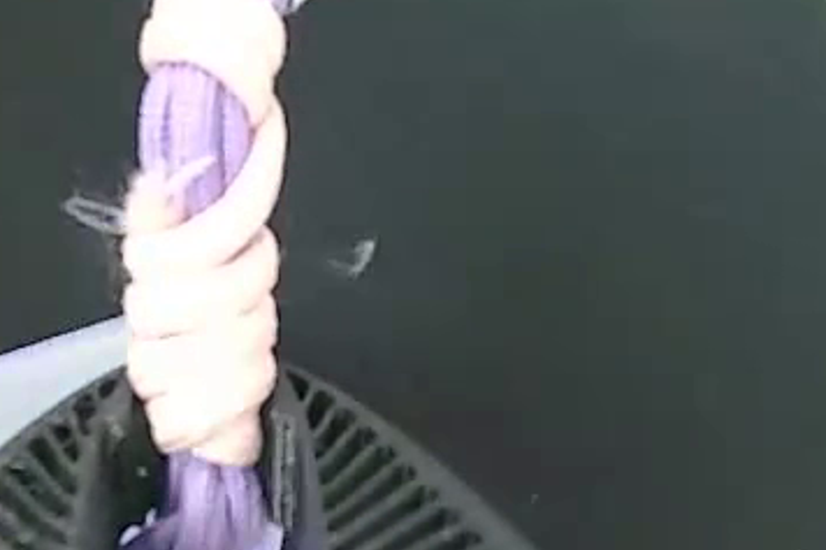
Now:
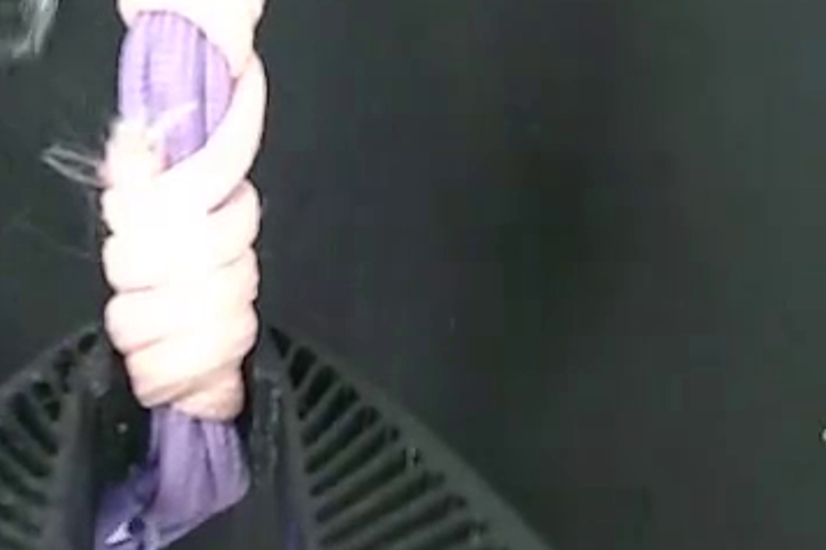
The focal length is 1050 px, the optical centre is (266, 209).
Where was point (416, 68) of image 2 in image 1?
[532, 245]
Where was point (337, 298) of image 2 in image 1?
[488, 349]
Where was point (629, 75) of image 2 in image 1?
[645, 267]
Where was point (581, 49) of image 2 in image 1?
[619, 251]
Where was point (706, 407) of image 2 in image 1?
[690, 444]
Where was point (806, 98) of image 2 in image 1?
[744, 295]
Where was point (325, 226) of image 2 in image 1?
[483, 313]
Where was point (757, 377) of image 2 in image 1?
[719, 434]
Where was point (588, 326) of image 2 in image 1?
[623, 389]
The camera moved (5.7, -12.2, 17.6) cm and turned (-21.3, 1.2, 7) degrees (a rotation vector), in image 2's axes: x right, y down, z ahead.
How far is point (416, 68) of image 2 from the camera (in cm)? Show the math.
Match in image 1: (532, 245)
Lens distortion: small
With the camera's turn undone = (532, 245) rotated by (21.3, -1.2, -7) degrees = (503, -192)
Disparity in y = -192 - 68 = -260 px
Pixels from centre = -192 - 209 = -401 px
Depth = (focal length * move down - pixels from centre * move ahead) / disparity = (1050 * (-12.2) - (-401) * 17.6) / (-260) = (-12810 - (-7057.6)) / (-260) = -5752.4 / (-260) = 22.1 cm
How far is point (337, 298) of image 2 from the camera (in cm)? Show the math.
Match in image 1: (488, 349)
Lens distortion: small
With the camera's turn undone = (488, 349) rotated by (21.3, -1.2, -7) degrees = (461, -74)
Disparity in y = -74 - 298 = -372 px
Pixels from centre = -74 - 209 = -283 px
Depth = (focal length * move down - pixels from centre * move ahead) / disparity = (1050 * (-12.2) - (-283) * 17.6) / (-372) = (-12810 - (-4980.8)) / (-372) = -7829.2 / (-372) = 21.0 cm
